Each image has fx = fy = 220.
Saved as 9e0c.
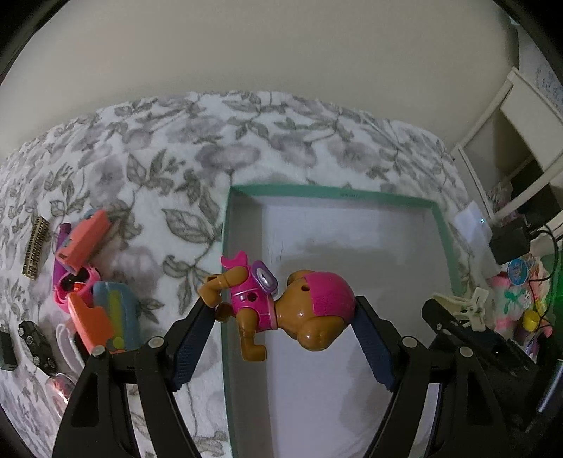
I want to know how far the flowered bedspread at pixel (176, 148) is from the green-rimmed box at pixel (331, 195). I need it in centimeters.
about 18.2 cm
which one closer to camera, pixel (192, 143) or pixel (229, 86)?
pixel (192, 143)
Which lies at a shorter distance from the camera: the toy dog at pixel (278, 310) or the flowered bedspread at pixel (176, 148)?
the toy dog
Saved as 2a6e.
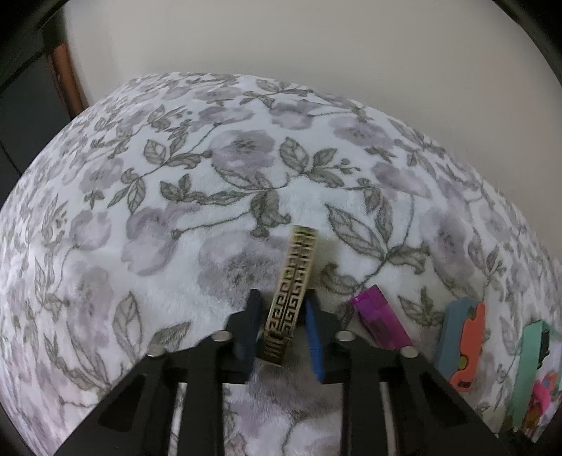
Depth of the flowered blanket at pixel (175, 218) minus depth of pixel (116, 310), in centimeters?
about 3.6 cm
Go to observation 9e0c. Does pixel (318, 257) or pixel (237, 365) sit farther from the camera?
pixel (318, 257)
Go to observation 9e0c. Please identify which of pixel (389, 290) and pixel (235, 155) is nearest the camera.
pixel (389, 290)
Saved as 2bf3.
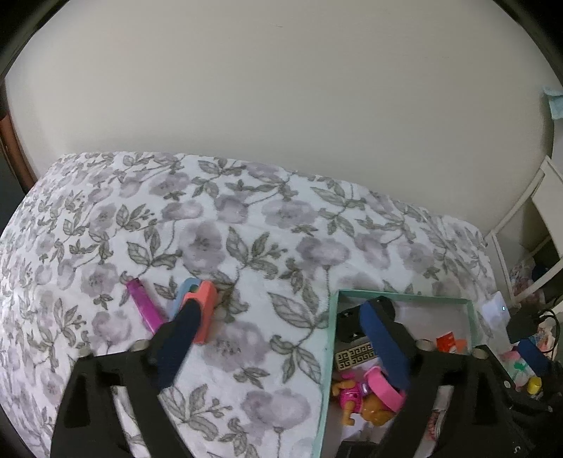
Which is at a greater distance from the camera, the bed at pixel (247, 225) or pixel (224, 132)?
pixel (224, 132)
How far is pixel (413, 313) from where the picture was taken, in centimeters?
about 23.0 cm
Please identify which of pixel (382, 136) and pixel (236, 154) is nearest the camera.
pixel (382, 136)
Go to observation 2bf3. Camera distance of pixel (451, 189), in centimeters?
about 32.6 cm
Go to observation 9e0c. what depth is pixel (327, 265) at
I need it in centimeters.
about 18.3 cm
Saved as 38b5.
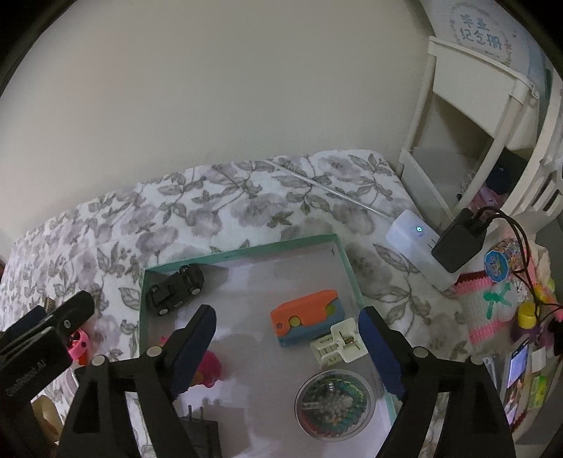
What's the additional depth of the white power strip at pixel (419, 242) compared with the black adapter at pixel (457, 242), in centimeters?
about 5.4 cm
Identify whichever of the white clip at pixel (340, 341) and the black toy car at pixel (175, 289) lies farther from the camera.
the black toy car
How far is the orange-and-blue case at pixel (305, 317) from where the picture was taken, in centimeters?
about 19.3 cm
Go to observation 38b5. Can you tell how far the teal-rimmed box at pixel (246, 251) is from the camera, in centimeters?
about 23.0 cm
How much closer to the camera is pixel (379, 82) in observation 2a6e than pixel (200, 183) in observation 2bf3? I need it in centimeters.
10.4 cm
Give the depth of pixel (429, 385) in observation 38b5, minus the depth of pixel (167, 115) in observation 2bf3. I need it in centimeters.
-28.1 cm
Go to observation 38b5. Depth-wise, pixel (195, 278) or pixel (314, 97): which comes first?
pixel (195, 278)
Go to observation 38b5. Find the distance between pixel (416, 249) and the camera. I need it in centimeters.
about 23.0 cm
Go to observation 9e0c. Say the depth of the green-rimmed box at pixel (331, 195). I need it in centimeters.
about 19.0 cm
